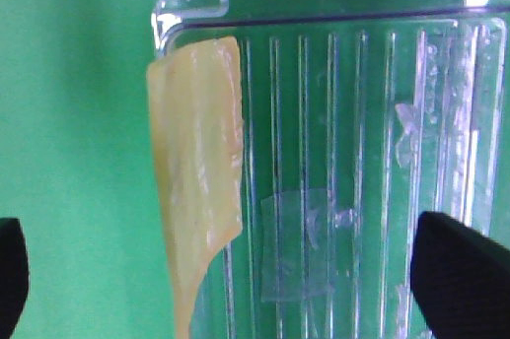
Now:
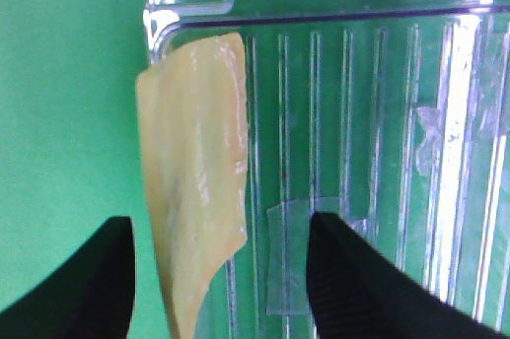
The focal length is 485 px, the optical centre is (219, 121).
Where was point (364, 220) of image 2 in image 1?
[350, 210]
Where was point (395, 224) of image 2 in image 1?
[378, 214]
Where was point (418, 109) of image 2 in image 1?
[396, 106]
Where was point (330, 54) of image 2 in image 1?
[317, 56]
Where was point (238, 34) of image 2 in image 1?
[233, 38]
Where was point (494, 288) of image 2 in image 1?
hidden
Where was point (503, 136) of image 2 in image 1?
[475, 131]
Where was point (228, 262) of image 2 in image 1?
[225, 250]
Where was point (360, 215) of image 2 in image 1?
[346, 206]
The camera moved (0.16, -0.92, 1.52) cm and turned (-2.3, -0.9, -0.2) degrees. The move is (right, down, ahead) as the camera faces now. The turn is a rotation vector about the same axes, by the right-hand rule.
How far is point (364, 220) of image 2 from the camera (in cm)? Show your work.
Match in image 1: (350, 210)
Lens distortion: small
Without the rotation = (350, 210) rotated by (2.3, 0.9, 0.2) degrees = (357, 191)
Parallax in y = 191 − 220 = -29 px
Pixels from centre = 191 − 121 = 70 px
Depth = (focal length × move down − pixels from centre × move ahead) ÷ parallax = (485 × (-0.92) − 70 × 1.52) ÷ (-29) = (-446.2 − 106.4) ÷ (-29) = -552.6 ÷ (-29) = 19.1 cm
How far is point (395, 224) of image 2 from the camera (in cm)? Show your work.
Match in image 1: (378, 214)
Lens distortion: small
Without the rotation = (378, 214) rotated by (2.3, 0.9, 0.2) degrees = (385, 195)
Parallax in y = 195 − 224 = -29 px
Pixels from centre = 195 − 121 = 74 px
Depth = (focal length × move down − pixels from centre × move ahead) ÷ parallax = (485 × (-0.92) − 74 × 1.52) ÷ (-29) = (-446.2 − 112.48) ÷ (-29) = -558.68 ÷ (-29) = 19.3 cm
